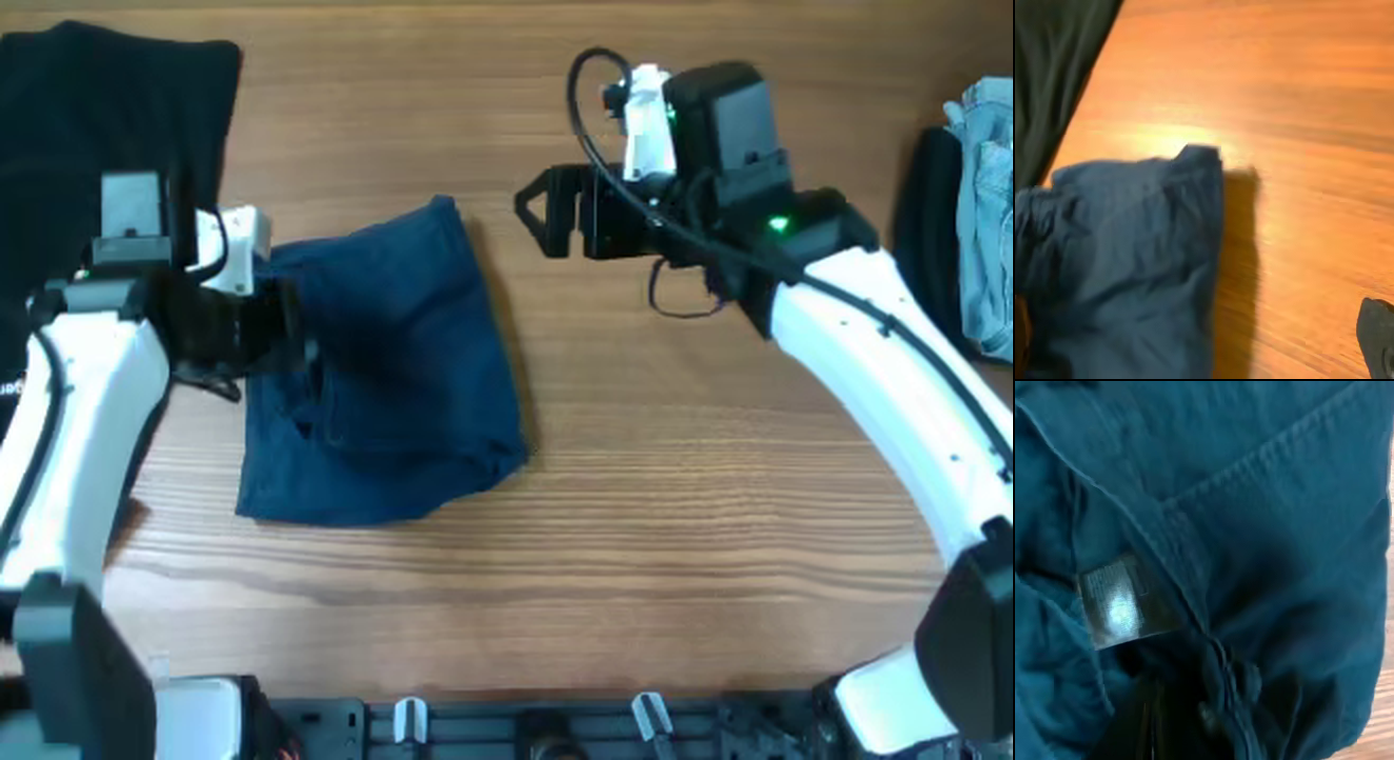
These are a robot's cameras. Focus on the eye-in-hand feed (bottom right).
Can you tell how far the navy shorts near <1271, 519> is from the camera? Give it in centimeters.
Around 16.0 centimeters.

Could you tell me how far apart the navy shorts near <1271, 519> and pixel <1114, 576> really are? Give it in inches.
Around 3.2 inches.

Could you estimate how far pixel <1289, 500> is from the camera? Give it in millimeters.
It's 161 millimeters away.

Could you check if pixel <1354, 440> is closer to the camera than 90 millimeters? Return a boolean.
False

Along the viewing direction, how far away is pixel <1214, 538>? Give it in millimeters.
Maybe 160 millimeters.

